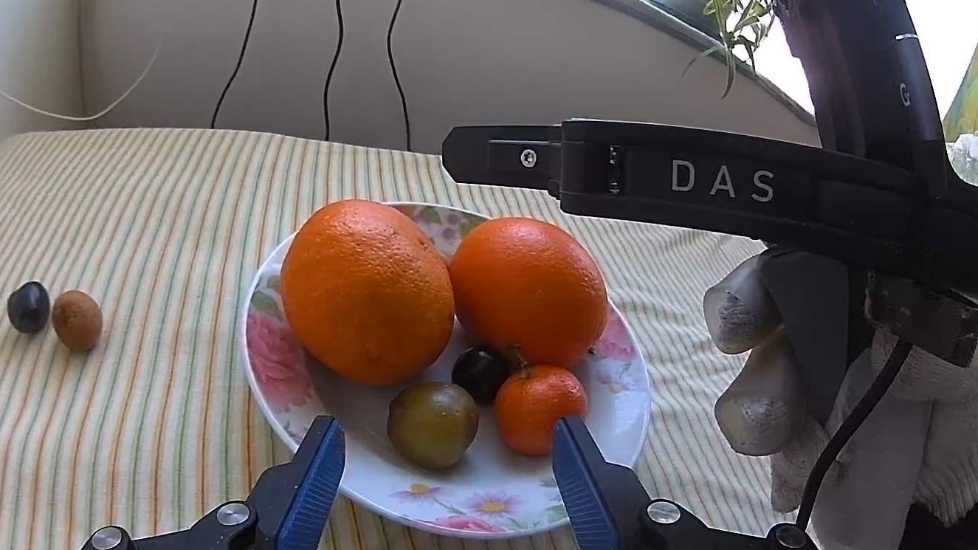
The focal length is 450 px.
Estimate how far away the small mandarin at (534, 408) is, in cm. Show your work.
Physical size ≈ 3.8 cm
Edges: (504, 443), (569, 370)
Size in the image = √((569 - 504)² + (443 - 370)²) = 98 px
Depth = focal length × physical size / size in the image = 450 × 3.8 / 98 = 17.4 cm
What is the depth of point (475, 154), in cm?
13.1
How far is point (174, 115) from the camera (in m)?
0.402
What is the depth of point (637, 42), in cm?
45.1
